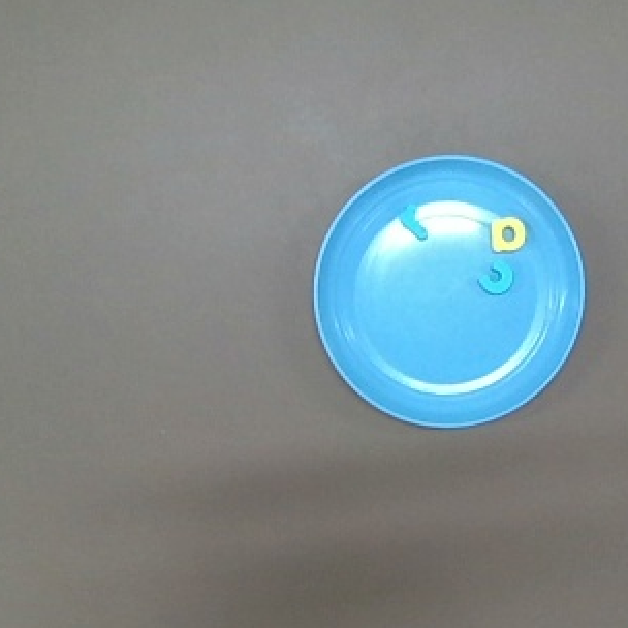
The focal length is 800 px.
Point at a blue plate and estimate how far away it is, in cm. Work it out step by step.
Position in the image: (449, 277)
Opposite edges: (352, 387), (544, 196)
Apparent span = √((544 − 352)² + (387 − 196)²) = 271 px
Physical span ≈ 19.7 cm
Distance from the camera = focal length × physical span ÷ apparent span = 800 × 19.7 ÷ 271 = 58.2 cm
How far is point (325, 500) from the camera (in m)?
0.63
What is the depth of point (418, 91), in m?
0.59
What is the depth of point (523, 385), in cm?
59.9
